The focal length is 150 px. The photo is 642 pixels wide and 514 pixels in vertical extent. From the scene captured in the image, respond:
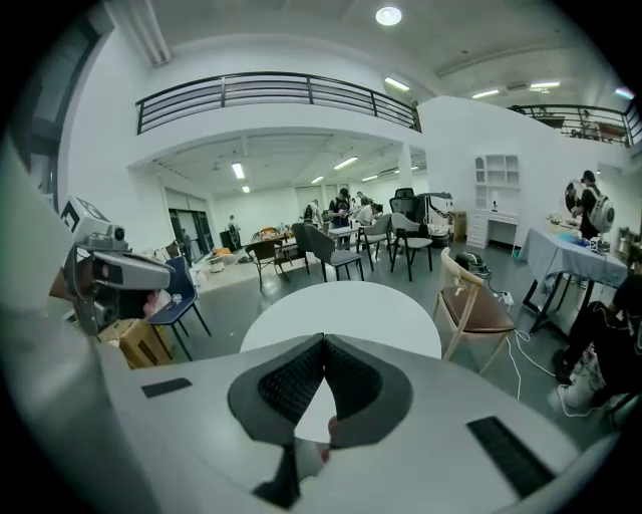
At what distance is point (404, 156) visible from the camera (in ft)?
10.285

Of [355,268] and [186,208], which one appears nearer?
[355,268]

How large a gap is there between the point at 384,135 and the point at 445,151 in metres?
1.723

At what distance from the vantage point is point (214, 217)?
195.74 inches

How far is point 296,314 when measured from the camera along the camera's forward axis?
0.485 meters

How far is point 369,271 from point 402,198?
1.436 meters

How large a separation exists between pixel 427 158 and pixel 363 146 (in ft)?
6.159

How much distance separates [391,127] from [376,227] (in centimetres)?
291.4

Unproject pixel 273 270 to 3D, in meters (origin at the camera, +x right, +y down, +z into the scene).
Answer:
(-0.981, 0.212, 2.967)

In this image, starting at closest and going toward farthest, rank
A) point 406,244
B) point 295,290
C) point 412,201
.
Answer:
1. point 406,244
2. point 295,290
3. point 412,201

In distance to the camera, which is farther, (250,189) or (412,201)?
(250,189)

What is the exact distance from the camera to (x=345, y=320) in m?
0.437

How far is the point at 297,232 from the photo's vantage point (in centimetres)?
203.4

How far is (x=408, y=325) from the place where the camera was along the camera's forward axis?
1.202ft

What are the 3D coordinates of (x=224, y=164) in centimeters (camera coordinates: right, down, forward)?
(-263.8, -258.6, 327.6)

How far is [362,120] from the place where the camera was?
244.7 cm

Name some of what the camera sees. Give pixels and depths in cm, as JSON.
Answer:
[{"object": "table", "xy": [345, 307], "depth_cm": 48.9}]

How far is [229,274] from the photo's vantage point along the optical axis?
11.592ft
